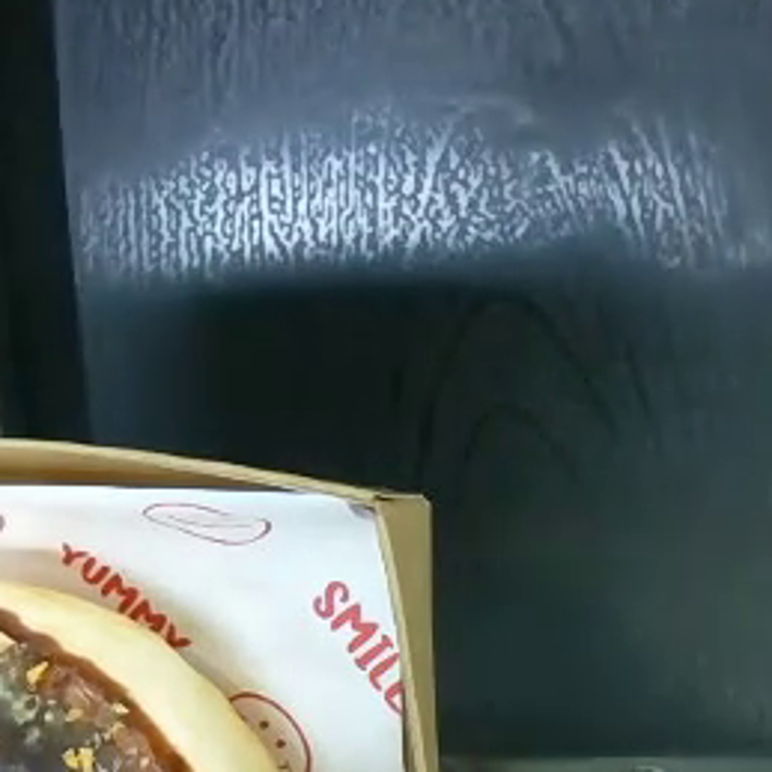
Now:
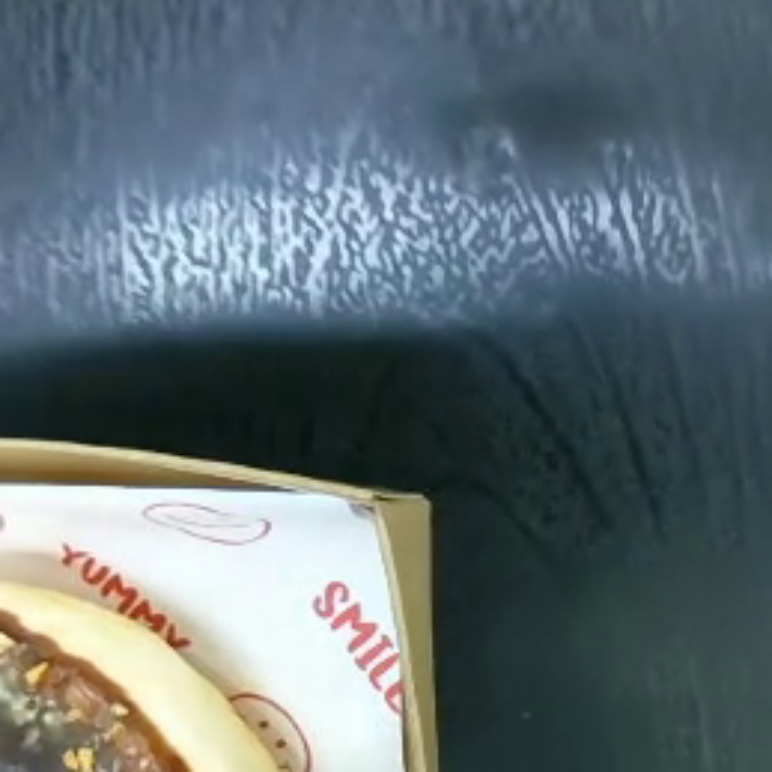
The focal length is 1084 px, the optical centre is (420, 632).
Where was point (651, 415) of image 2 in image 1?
[648, 360]
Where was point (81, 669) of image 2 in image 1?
moved
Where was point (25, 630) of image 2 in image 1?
moved
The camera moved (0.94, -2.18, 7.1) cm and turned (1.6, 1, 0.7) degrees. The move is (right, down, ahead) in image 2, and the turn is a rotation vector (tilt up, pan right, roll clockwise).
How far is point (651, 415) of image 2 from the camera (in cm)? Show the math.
Match in image 1: (648, 360)
Lens distortion: too large to triangulate
Estimated depth: about 20.0 cm
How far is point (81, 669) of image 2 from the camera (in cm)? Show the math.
Match in image 1: it moved, so can't triangulate
Estimated depth: about 13.9 cm
